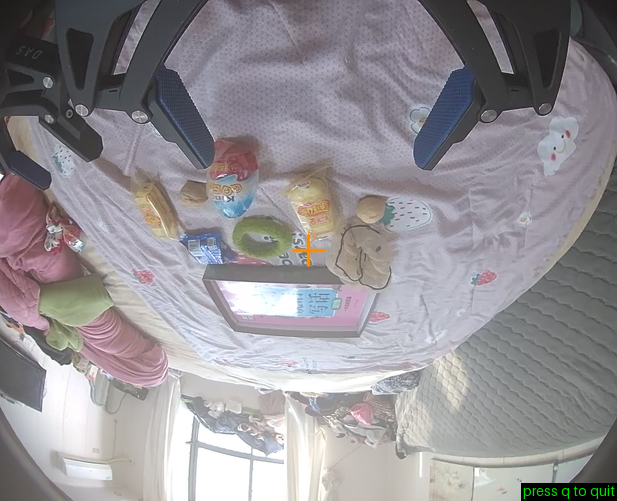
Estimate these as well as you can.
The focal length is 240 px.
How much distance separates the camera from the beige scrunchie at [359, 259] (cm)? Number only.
32.4
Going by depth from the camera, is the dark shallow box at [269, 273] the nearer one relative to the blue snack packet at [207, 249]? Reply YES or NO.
NO
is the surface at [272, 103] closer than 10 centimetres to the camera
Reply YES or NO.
NO
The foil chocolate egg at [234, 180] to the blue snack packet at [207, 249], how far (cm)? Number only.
15.8
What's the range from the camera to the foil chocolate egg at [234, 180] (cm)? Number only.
20.1
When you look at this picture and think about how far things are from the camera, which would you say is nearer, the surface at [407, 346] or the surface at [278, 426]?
surface at [407, 346]
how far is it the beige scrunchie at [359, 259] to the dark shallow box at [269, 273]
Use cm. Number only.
14.8
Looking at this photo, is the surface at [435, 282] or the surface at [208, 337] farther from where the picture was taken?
surface at [208, 337]
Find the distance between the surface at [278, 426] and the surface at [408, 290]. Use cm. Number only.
264.5
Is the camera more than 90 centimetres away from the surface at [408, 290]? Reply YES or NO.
NO
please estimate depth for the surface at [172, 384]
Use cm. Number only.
212.5
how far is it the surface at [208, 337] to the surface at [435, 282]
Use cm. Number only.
65.5
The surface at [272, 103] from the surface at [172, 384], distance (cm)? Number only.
319.9
